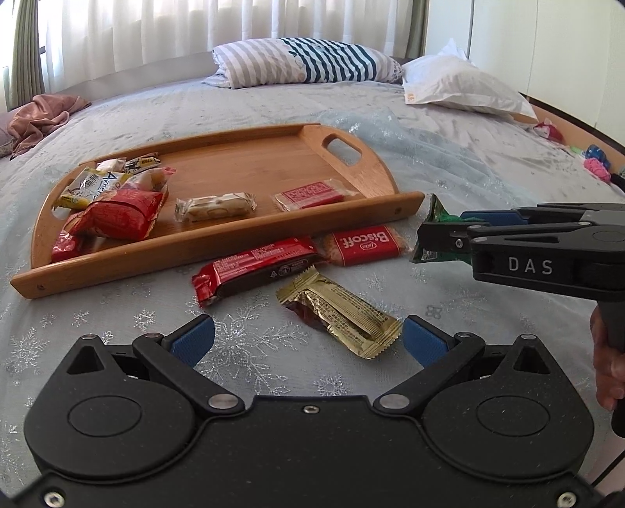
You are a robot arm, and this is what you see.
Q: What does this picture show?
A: A wooden tray and several wrapped snacks sit on a bed with pillows at the back, while a black gripper is in the foreground and a second, hand-held one reaches in from the right.
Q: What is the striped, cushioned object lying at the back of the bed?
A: It is a pillow.
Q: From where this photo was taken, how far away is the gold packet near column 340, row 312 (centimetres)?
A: 16.4 cm
